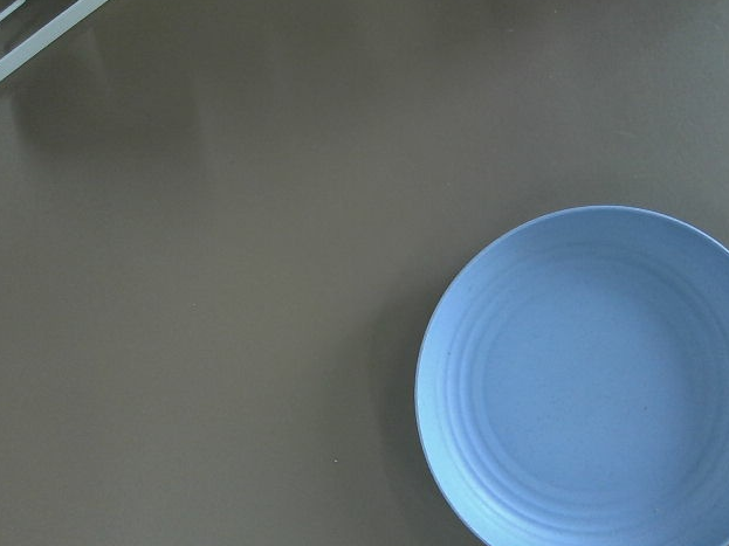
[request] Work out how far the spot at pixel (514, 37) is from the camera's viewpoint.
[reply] 36 cm
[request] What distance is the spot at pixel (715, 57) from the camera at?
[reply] 35 cm
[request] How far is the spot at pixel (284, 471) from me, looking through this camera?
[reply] 35 cm
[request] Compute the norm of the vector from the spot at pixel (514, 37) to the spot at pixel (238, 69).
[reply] 18 cm
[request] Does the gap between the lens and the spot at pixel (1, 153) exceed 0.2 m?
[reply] yes
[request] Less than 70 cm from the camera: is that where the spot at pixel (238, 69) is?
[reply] yes
